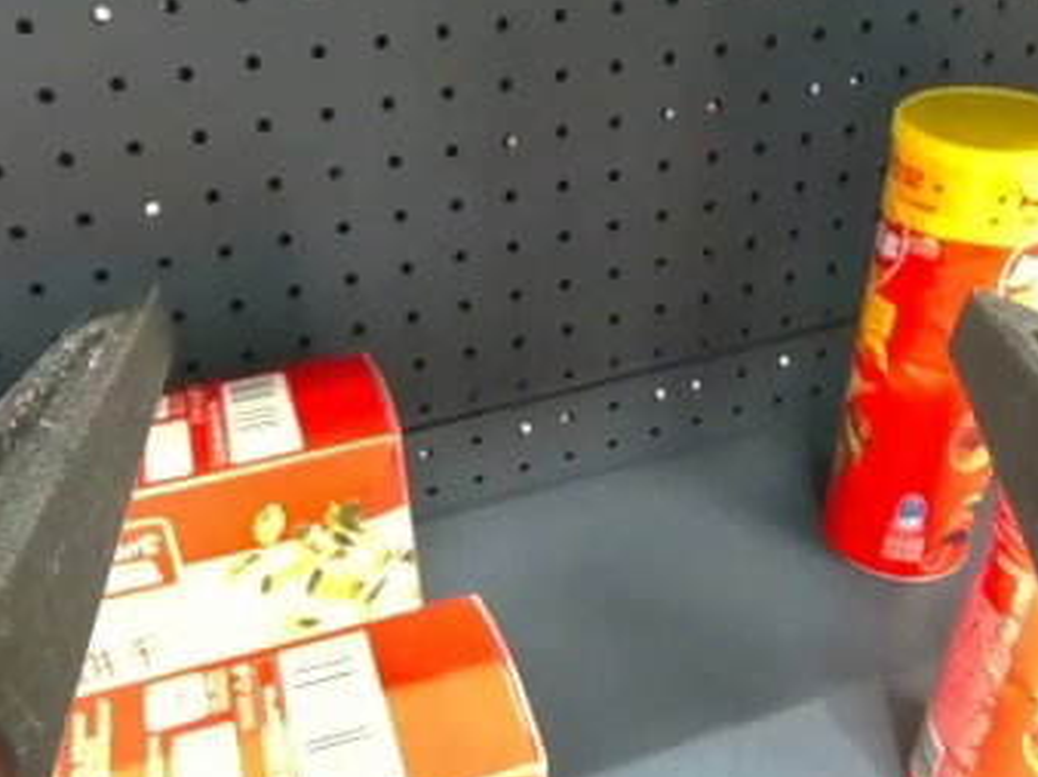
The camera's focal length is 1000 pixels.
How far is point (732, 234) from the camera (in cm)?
54.4
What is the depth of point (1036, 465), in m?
0.108
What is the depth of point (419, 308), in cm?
48.8
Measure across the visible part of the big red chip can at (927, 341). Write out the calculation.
Real size ~ 21.7 cm
Endpoints: (855, 564), (1009, 91)
Size in pixels = sqrt((1009 - 855)**2 + (564 - 91)**2) = 497 px
